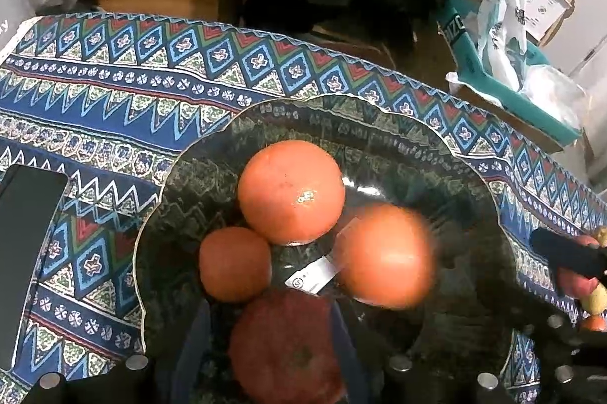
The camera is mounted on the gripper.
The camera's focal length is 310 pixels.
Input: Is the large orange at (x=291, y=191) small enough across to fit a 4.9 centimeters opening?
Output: No.
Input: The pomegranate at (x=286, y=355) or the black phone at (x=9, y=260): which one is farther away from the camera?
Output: The black phone.
